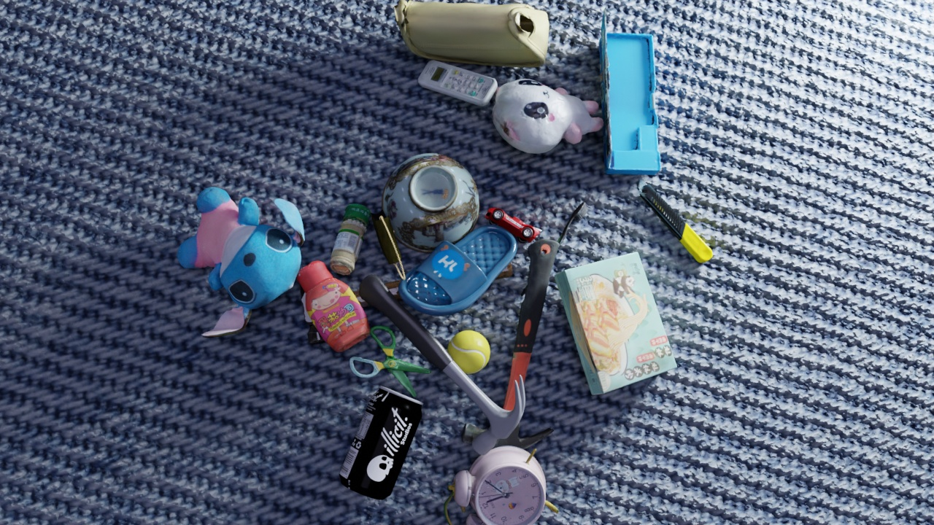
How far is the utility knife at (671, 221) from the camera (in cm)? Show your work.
Edges: (639, 182), (709, 260)
Real size across the view: about 17.4 cm
Size in pixels = sqrt((709 - 639)^2 + (260 - 182)^2) = 105 px
Focal length: about 670 px
Depth = focal length * real size / size in pixels = 670 * 17.4 / 105 = 111.0 cm
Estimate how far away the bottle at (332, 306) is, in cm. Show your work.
Edges: (302, 267), (358, 342)
Real size across the view: about 13.8 cm
Size in pixels = sqrt((358 - 302)^2 + (342 - 267)^2) = 94 px
Depth = focal length * real size / size in pixels = 670 * 13.8 / 94 = 98.4 cm
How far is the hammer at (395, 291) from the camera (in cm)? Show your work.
Edges: (306, 334), (510, 263)
Real size across the view: about 33.5 cm
Size in pixels = sqrt((510 - 306)^2 + (334 - 263)^2) = 216 px
Depth = focal length * real size / size in pixels = 670 * 33.5 / 216 = 103.9 cm
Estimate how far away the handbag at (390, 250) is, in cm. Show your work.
Edges: (378, 213), (401, 279)
Real size across the view: about 10.2 cm
Size in pixels = sqrt((401 - 378)^2 + (279 - 213)^2) = 70 px
Depth = focal length * real size / size in pixels = 670 * 10.2 / 70 = 97.6 cm
